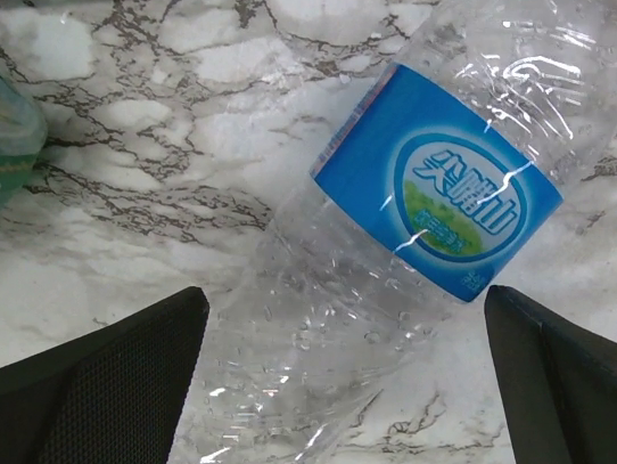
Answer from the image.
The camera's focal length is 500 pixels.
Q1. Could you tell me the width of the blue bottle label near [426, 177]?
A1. 38 mm.

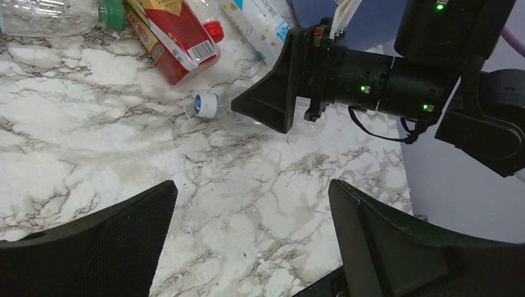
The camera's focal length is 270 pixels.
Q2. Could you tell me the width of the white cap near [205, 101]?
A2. 30 mm.

